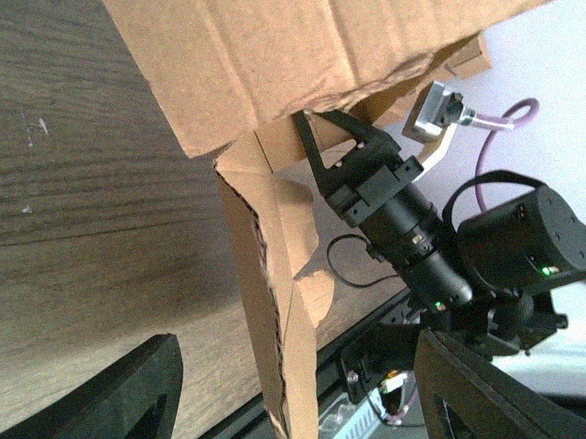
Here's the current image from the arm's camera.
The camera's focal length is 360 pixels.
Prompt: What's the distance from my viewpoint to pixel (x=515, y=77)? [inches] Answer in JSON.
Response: {"result_in": 24.0}

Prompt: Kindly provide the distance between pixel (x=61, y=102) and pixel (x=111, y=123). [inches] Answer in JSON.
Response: {"result_in": 1.4}

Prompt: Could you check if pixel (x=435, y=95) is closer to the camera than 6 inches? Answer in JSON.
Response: {"result": false}

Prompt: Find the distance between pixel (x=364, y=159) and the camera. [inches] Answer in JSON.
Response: {"result_in": 10.4}

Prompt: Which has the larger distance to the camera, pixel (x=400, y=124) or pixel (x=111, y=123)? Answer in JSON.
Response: {"result": "pixel (x=400, y=124)"}

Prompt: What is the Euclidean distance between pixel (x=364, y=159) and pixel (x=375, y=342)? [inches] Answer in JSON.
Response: {"result_in": 12.4}

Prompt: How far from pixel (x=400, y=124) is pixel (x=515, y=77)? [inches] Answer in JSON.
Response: {"result_in": 8.3}

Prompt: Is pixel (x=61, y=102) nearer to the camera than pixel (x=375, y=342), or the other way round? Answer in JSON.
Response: {"result": "pixel (x=61, y=102)"}

